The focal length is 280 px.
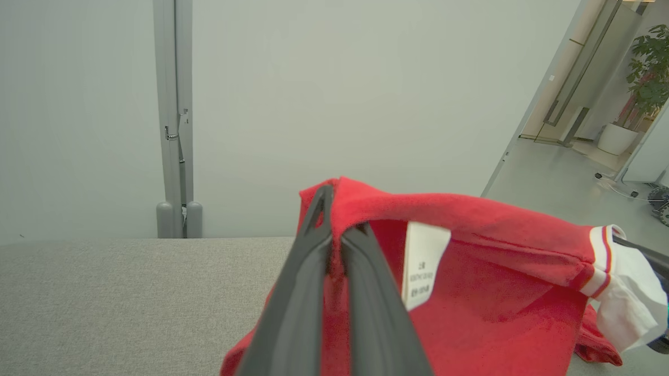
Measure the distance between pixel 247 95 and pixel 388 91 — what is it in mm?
345

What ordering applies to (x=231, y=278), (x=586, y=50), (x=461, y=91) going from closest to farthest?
(x=231, y=278) → (x=461, y=91) → (x=586, y=50)

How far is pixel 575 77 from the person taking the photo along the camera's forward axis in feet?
9.531

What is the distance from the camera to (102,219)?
650mm

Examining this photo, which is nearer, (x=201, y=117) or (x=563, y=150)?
(x=201, y=117)

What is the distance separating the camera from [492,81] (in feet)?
2.443

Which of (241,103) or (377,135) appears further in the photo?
(377,135)

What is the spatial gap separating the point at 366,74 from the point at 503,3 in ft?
1.220

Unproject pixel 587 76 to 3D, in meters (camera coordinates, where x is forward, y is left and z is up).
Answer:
(2.909, -2.741, 1.207)

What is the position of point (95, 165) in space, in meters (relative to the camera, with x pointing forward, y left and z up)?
(0.582, 0.534, 0.050)

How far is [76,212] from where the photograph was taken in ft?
2.047

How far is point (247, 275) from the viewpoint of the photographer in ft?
1.345

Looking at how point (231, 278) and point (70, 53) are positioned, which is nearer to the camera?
point (231, 278)

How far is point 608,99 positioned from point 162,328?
14.939 ft

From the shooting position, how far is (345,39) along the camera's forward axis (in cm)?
60.5

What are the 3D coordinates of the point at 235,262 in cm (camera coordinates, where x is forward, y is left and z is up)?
(42.8, 15.4, -11.7)

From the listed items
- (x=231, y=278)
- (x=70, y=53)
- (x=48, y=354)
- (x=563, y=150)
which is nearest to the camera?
(x=48, y=354)

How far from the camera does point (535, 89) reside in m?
0.788

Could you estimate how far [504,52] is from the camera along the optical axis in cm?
70.9

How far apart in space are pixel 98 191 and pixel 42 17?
1.194 ft

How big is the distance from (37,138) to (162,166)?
242 millimetres

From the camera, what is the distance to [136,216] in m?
0.675

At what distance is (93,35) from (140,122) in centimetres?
17.7
